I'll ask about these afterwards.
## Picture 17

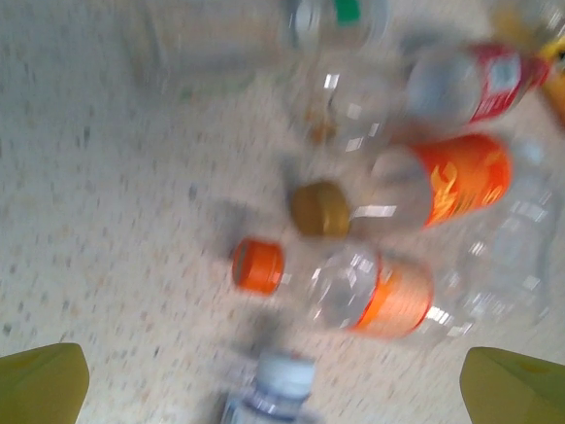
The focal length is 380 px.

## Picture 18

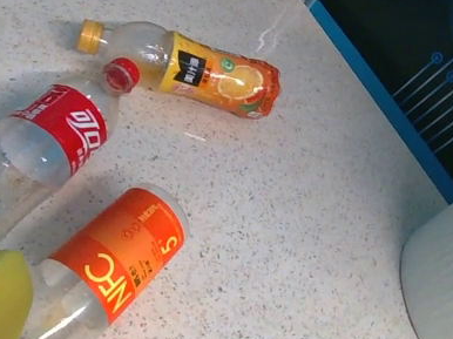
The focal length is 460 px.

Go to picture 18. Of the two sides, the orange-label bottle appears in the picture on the left.
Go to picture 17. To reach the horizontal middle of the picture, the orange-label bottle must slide left.
